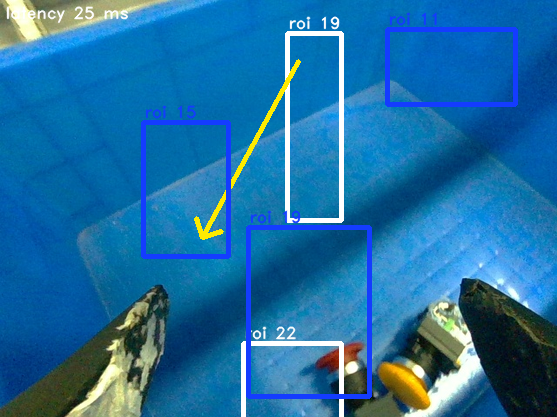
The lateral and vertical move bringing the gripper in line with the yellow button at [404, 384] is 6.6 centimetres right and 14.0 centimetres down.
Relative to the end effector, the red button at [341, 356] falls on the right.
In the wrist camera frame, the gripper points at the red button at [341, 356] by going down.
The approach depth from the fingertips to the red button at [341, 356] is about 8.1 centimetres.
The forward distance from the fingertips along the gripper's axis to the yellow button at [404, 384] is 6.5 centimetres.
